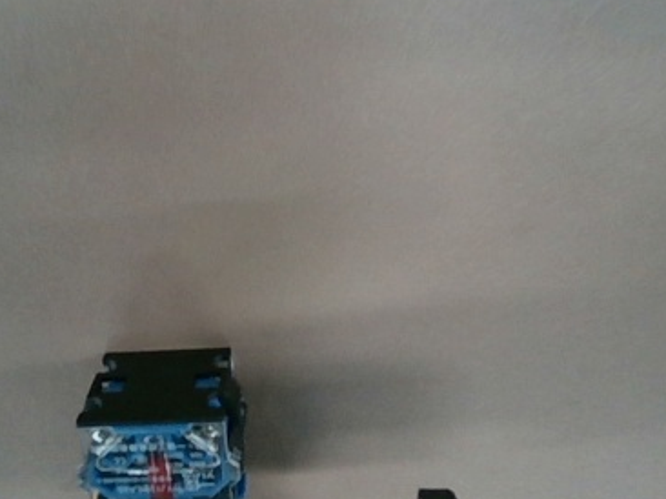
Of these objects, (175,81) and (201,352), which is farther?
(201,352)

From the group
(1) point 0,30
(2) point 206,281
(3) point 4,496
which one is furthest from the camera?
(3) point 4,496

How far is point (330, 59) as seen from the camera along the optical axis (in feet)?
0.472

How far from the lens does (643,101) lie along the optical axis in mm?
154

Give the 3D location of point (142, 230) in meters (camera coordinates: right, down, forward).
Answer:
(-0.043, -0.004, 0.157)

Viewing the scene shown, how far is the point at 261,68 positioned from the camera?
14.3 cm

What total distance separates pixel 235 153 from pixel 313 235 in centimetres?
2.6

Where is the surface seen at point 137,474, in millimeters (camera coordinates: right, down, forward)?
(-44, 51, 156)

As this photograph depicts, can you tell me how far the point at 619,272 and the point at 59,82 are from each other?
13.3 cm

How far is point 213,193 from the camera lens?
0.507 ft

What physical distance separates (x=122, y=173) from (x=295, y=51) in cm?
4.6

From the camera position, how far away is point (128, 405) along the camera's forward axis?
0.156 m

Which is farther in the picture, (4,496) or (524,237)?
(4,496)

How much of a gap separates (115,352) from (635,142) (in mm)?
129

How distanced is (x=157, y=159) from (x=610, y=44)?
96mm

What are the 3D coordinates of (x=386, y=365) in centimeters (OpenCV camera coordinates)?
(1.3, 2.9, 17.9)

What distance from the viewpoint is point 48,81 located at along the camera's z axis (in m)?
0.140

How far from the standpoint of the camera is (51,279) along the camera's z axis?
161mm

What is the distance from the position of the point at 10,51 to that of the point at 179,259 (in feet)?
0.189

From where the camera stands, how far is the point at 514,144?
15.6 cm

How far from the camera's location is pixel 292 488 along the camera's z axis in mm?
196

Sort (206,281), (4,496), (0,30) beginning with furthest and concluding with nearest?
(4,496)
(206,281)
(0,30)

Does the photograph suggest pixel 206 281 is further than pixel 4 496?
No
